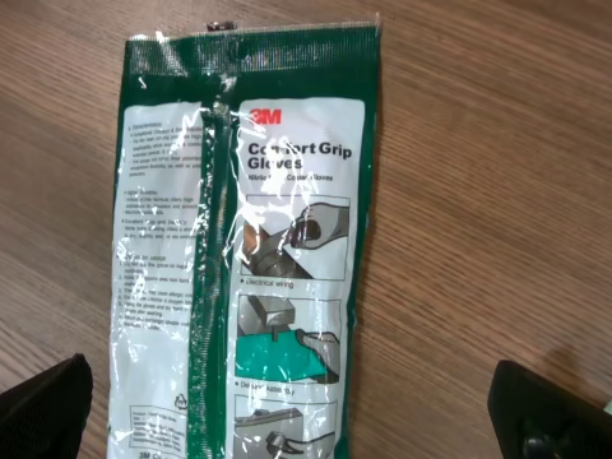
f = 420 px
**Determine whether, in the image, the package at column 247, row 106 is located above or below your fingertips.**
Above.

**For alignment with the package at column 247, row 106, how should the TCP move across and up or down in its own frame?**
Left: 2.2 cm / up: 4.1 cm.

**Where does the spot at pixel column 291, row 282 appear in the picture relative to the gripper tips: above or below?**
Above.

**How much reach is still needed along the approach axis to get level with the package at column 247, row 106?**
13.7 cm.

